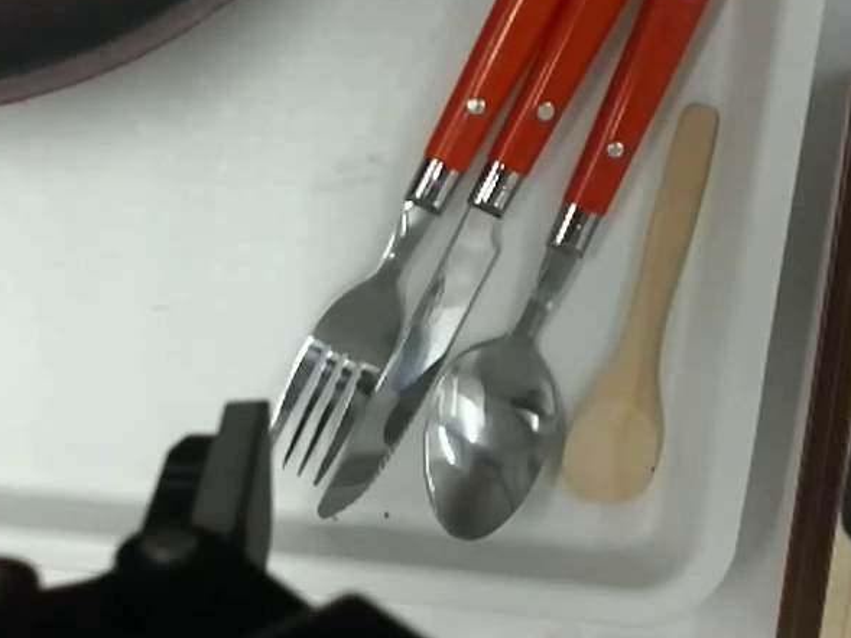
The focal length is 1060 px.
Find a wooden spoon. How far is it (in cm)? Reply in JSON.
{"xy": [652, 303], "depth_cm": 32.3}
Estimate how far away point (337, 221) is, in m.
0.330
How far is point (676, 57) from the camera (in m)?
0.308
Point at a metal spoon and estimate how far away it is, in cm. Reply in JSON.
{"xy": [575, 227], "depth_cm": 31.9}
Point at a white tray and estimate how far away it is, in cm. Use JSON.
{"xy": [6, 273], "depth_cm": 33.5}
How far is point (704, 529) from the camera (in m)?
0.316
